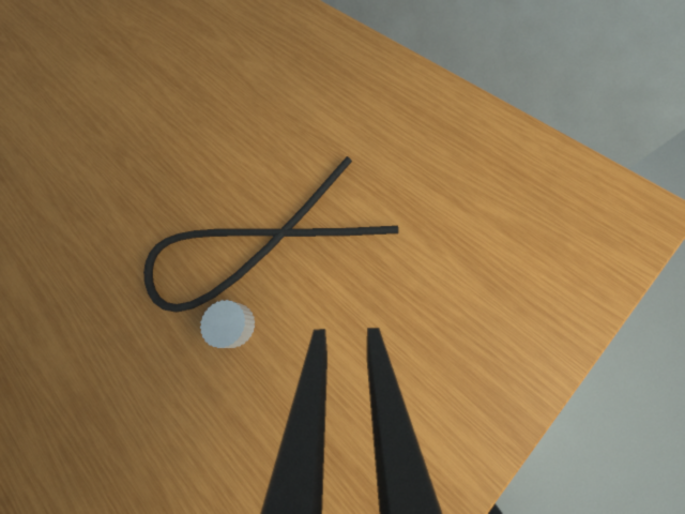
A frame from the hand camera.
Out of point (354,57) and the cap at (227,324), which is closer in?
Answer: I'd say the cap at (227,324).
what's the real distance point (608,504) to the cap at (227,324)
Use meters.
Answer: Straight line: 0.926 meters.
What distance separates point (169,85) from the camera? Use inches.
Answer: 12.4 inches or so.
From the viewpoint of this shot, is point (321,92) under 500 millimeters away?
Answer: yep
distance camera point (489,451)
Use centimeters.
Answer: About 19.0 centimeters from the camera.
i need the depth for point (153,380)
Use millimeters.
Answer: The camera is 227 millimeters from point (153,380).
